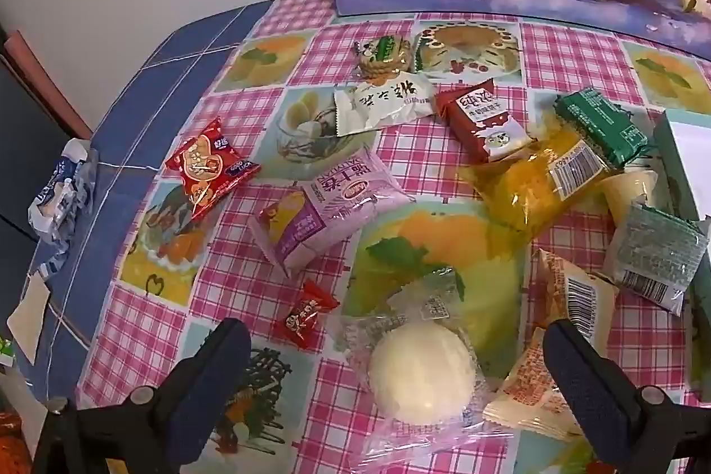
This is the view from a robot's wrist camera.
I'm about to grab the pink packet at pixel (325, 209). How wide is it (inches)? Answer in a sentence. I'd estimate 1.8 in.
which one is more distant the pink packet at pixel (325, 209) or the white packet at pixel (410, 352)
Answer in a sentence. The pink packet, it's more distant.
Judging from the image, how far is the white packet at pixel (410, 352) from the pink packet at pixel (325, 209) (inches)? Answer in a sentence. It comes to 4.0 in.
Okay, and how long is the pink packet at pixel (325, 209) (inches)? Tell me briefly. Looks like 4.0 in.
